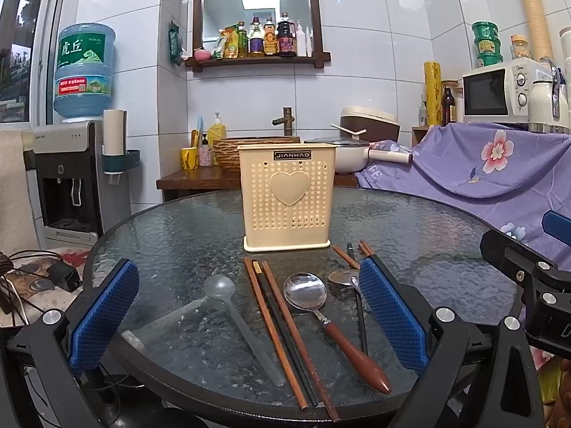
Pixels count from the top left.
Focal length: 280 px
the cream perforated utensil holder width (real) (centimeters): 13.1
line length the wooden-handled steel spoon at (328, 326) to the cream perforated utensil holder at (287, 197) (centimeters): 20.3
the wooden-handled steel spoon camera range (centimeters): 21.8
